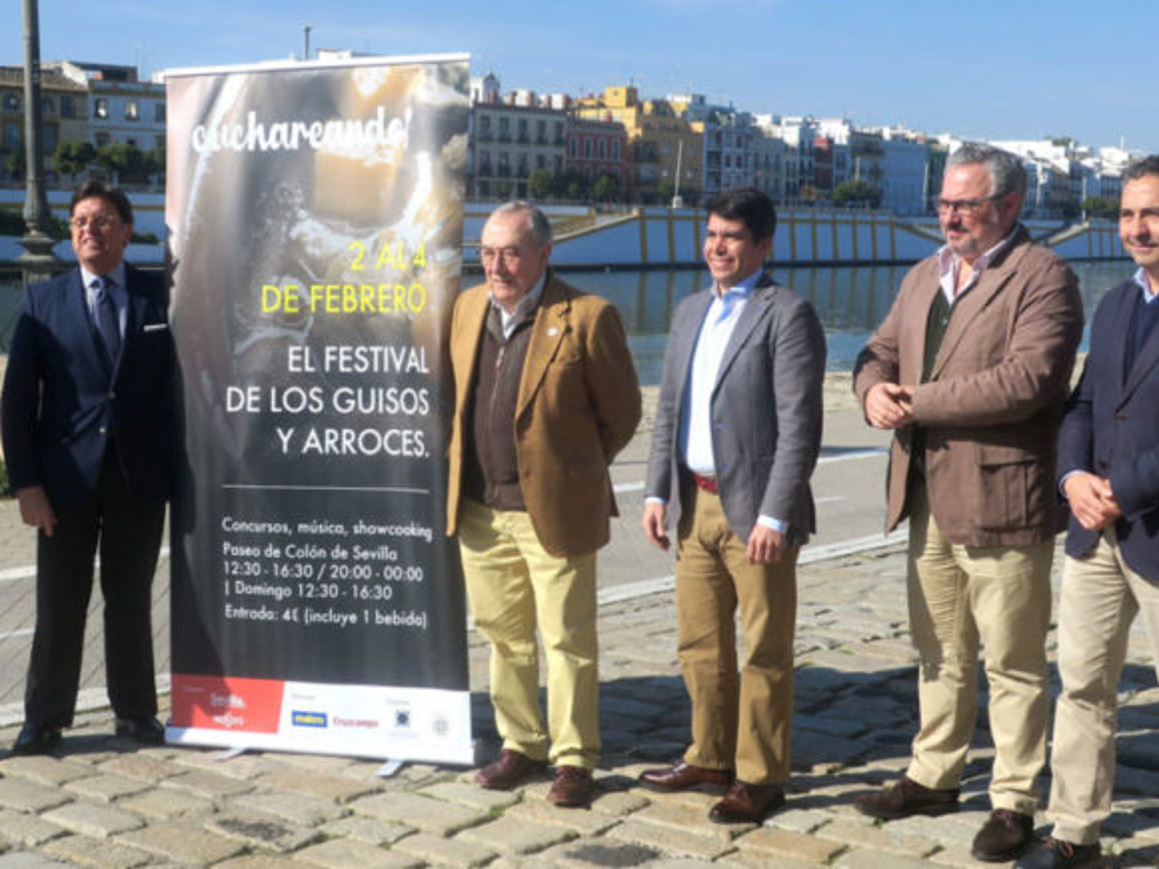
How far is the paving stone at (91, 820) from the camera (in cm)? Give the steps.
Edge pixels: (47, 811), (136, 829)
Physical size ≈ 26.0 cm
Apparent size = √((136 - 47)² + (829 - 811)²) = 91 px
Focal length ≈ 1620 px
Depth = focal length × physical size / apparent size = 1620 × 26.0 / 91 = 462.9 cm
